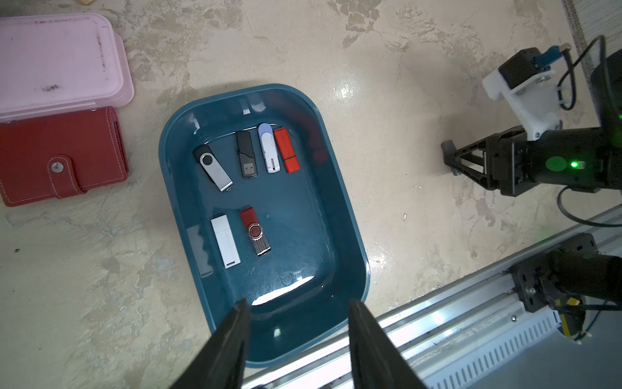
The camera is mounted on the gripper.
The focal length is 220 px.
[request] move needed by the fingertips to reach the pink lidded box at (x=57, y=61), gripper frame
[reply] Left 0.24 m, up 0.10 m, forward 0.18 m
[request] How far in front of the tool tip does the storage box at (x=303, y=208) sit along the approach axis, ignoring sideways offset?
[reply] Around 0.18 m
[request] lateral offset of the red case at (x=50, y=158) from the gripper fingers?
[reply] Left 0.25 m
[request] what's the forward distance to the red case from the fingertips along the gripper's axis
[reply] Around 0.14 m
